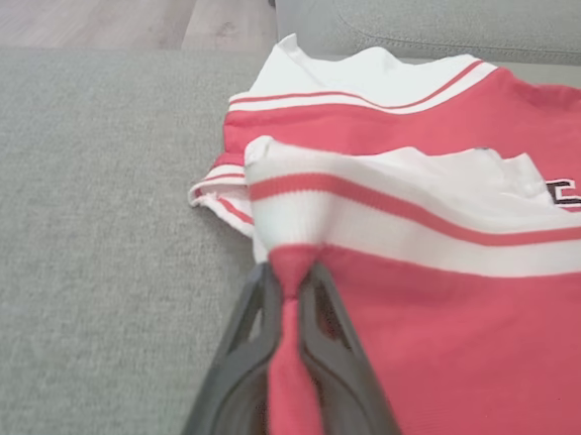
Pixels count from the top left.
Question: depth of the surface at column 125, row 433
Answer: 0.129 m

Question: Which is further off, the surface at column 35, row 400 or the surface at column 336, row 88?
Answer: the surface at column 336, row 88

Question: Compute the depth of the surface at column 128, row 213 in camera coordinates.
Answer: 0.196 m

Question: checking depth order, the surface at column 284, row 177 or the surface at column 181, row 231 nearer the camera?
Answer: the surface at column 284, row 177

Question: depth of the surface at column 54, row 310
Answer: 0.157 m

Question: In three-dimensional space, how far apart are the surface at column 35, row 400 and the surface at column 336, row 88?
Answer: 0.204 m

Question: Any idea how far the surface at column 128, row 213 is from the surface at column 54, row 310?
Answer: 0.051 m

Question: Measure how far the surface at column 125, row 433 and the surface at column 181, row 231 are from each other.
Answer: 0.080 m

